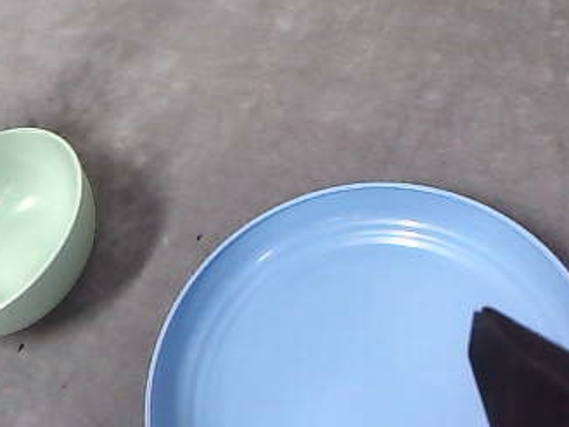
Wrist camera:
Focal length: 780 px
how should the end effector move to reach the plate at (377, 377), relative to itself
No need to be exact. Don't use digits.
three inches right, six inches down, seven inches forward
